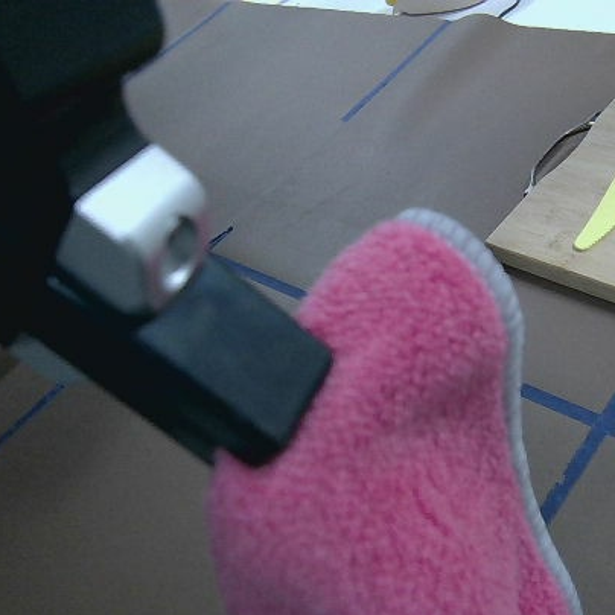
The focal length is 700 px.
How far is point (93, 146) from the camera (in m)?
0.105
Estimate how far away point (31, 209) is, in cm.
10.7
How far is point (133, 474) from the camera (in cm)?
49.9
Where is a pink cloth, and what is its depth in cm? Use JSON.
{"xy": [399, 597], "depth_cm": 12.5}
